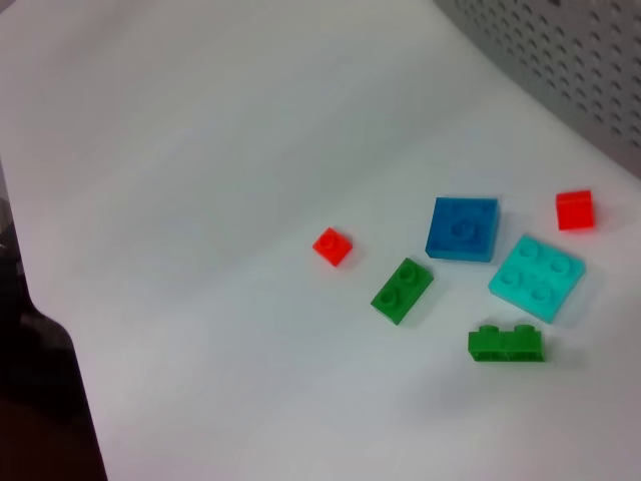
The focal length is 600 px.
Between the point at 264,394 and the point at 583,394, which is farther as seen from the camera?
the point at 264,394

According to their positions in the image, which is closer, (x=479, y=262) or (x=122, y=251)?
(x=479, y=262)

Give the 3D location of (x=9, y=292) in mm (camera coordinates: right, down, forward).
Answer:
(-579, 90, 1118)

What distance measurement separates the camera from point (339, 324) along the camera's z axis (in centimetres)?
32.5

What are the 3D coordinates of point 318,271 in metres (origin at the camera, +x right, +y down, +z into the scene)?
(-0.005, 0.016, 0.344)

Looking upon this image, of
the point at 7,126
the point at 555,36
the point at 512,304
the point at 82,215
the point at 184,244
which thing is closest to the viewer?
the point at 555,36

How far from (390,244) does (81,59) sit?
0.37m

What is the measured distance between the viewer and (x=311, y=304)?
33.7cm

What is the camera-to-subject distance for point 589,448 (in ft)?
0.83

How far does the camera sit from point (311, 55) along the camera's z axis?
16.60 inches

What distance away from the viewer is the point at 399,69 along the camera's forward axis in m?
0.38

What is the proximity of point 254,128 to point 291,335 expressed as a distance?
15.5 centimetres

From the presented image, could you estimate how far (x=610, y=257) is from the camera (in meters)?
0.28

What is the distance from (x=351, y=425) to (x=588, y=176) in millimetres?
169

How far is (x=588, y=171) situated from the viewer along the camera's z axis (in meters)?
0.30

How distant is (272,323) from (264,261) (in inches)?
1.61

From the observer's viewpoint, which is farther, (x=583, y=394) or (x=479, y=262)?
(x=479, y=262)

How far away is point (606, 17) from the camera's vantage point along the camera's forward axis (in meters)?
0.21

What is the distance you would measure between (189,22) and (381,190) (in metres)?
0.25

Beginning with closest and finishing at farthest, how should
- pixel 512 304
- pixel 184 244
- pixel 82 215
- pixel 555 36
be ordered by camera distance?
pixel 555 36
pixel 512 304
pixel 184 244
pixel 82 215

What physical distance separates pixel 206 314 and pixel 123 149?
0.564ft

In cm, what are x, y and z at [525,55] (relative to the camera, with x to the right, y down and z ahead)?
(9.4, -8.9, 29.2)

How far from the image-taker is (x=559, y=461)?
0.26 meters
